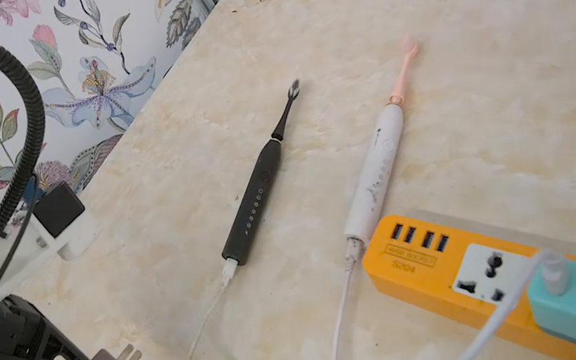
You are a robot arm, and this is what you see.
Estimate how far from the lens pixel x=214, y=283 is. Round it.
43 cm.
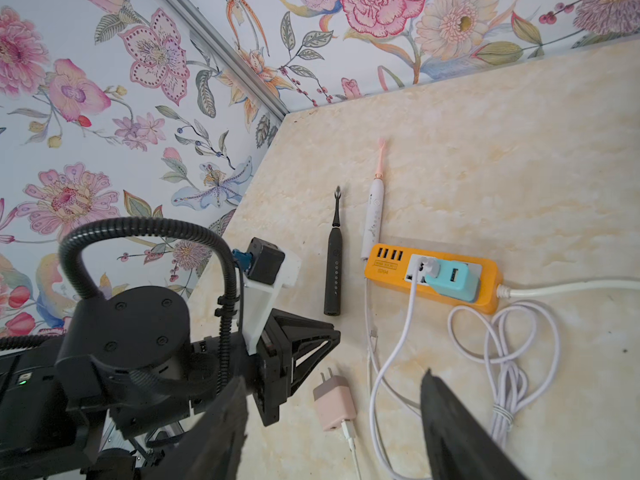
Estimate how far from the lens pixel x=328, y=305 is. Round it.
42 cm.
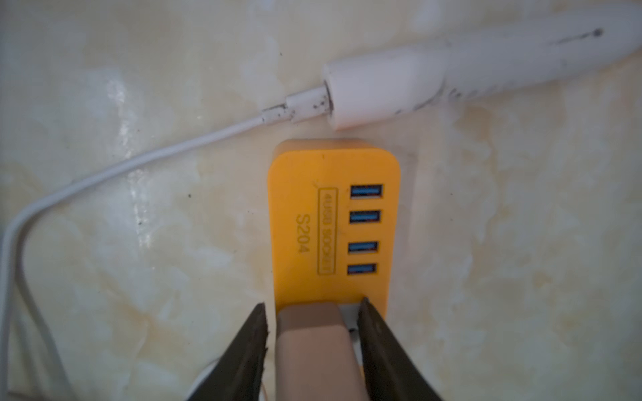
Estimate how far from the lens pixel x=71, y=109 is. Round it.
9 cm.
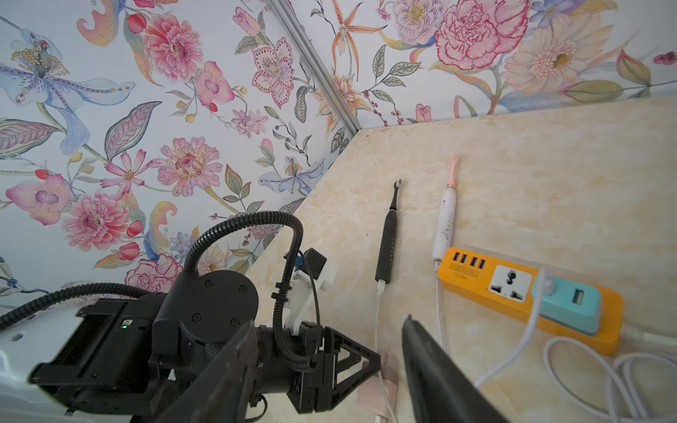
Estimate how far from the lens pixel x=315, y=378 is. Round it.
21 cm.
